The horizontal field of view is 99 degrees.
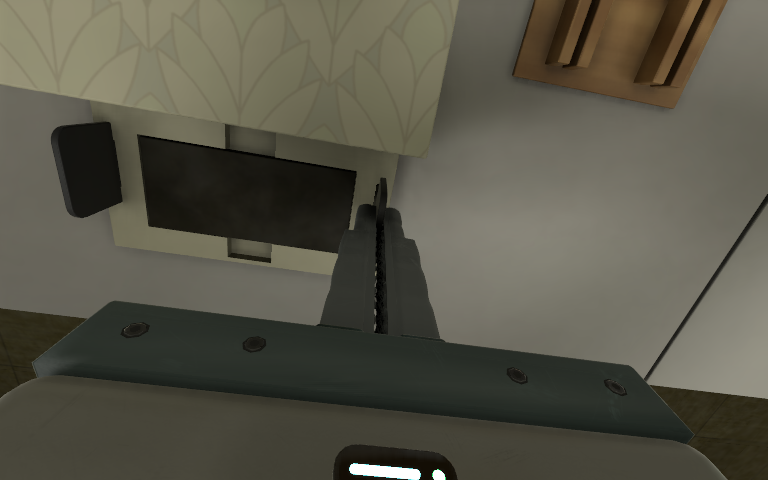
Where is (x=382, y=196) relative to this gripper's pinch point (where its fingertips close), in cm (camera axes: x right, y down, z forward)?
(0.4, -1.3, -3.2)

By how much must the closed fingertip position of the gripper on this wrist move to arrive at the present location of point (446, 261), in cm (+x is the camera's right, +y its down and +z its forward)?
(5.8, 2.9, 7.1)

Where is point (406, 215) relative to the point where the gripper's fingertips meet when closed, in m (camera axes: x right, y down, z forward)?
(0.023, -0.009, 0.053)

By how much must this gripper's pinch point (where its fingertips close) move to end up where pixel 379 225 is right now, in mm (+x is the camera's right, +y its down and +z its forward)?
(2, 2, -29)

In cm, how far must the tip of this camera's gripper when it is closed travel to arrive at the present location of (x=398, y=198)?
5.5

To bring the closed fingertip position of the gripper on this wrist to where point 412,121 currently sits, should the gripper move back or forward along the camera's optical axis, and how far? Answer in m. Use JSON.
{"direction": "back", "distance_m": 0.089}

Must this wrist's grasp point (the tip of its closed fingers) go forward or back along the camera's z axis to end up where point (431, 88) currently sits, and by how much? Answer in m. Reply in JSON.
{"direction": "back", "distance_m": 0.092}

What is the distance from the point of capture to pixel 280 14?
0.107 meters

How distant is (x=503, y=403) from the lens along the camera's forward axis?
0.066 meters

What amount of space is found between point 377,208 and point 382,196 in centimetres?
1.2

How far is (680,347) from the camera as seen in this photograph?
325mm

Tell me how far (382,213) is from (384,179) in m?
0.038

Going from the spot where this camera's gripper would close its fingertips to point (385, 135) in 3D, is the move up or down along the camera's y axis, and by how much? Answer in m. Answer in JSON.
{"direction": "up", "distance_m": 0.028}

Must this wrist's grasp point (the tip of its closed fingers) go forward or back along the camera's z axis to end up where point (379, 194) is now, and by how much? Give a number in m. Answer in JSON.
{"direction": "back", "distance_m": 0.020}

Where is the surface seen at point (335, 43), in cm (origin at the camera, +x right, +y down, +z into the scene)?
(-1.6, -6.6, 11.0)

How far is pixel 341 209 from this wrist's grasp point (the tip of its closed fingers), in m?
0.048

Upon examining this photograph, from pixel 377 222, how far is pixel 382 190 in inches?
0.73

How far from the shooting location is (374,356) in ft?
0.236

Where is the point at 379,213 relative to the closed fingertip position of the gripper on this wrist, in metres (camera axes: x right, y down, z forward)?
(0.002, -0.004, -0.032)

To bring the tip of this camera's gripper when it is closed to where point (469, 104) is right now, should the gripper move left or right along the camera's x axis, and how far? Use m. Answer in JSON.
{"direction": "right", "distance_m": 0.065}
